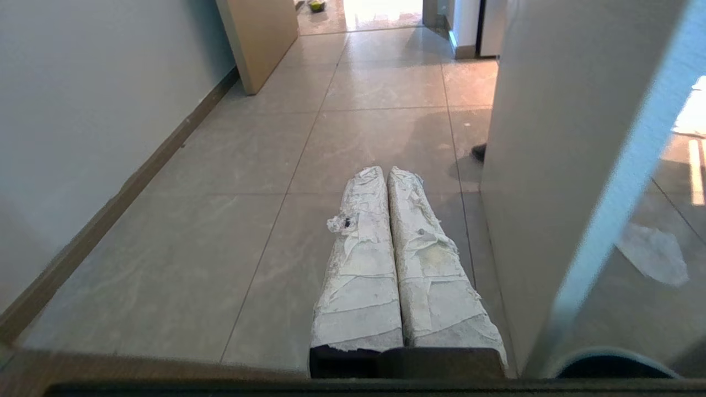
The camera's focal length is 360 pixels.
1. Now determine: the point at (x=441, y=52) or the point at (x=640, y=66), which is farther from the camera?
Looking at the point at (x=441, y=52) and the point at (x=640, y=66), the one further back is the point at (x=441, y=52).
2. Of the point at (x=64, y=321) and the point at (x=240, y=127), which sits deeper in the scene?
Of the point at (x=64, y=321) and the point at (x=240, y=127), the more remote from the camera is the point at (x=240, y=127).
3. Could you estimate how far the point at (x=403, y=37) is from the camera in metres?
The estimated depth of the point at (x=403, y=37) from the camera is 2.40 meters.
